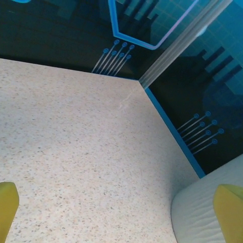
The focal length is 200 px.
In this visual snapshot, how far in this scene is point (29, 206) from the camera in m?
0.314

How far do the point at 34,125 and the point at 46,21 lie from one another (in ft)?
0.813

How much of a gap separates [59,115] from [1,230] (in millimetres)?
406

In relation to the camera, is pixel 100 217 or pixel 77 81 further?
pixel 77 81

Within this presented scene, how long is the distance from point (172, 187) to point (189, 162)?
0.541ft

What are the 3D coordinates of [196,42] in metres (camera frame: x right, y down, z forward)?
(0.273, -0.288, 0.729)

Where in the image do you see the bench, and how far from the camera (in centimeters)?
(52, 142), 41.2 centimeters

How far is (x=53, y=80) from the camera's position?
20.80 inches

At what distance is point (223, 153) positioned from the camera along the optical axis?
0.685m

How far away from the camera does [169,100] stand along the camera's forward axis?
81.8 centimetres

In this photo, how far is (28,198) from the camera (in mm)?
320

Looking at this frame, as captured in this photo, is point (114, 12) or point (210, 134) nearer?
point (114, 12)

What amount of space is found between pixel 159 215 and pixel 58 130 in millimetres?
309

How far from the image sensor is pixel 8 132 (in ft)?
1.201

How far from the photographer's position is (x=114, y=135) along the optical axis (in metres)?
0.542

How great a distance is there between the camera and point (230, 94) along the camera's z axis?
661mm

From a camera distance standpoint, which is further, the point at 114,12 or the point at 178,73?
the point at 178,73

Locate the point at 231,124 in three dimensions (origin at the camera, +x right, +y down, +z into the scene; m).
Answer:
(0.363, 0.011, 0.664)
